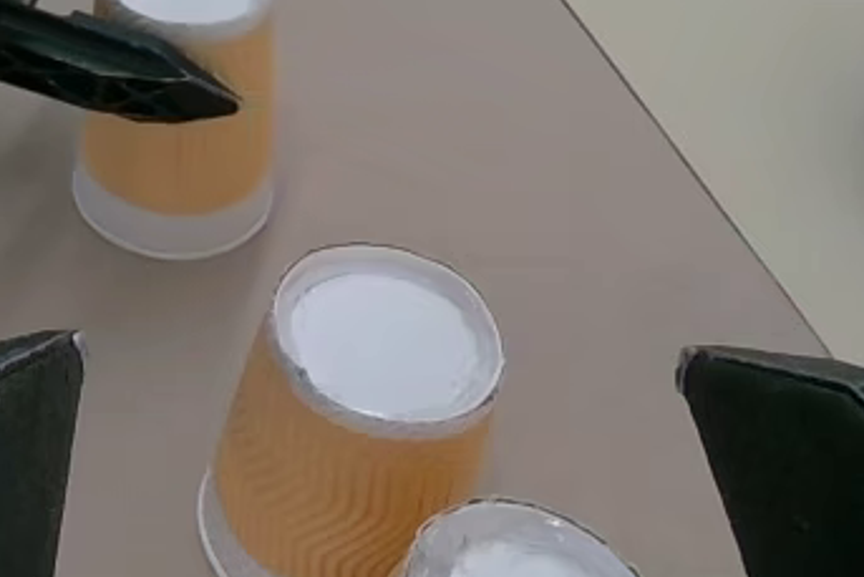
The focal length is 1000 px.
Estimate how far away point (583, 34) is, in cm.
48.9
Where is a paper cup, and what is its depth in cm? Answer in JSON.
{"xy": [358, 424], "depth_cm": 21.7}
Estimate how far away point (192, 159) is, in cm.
31.3
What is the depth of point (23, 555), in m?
0.08
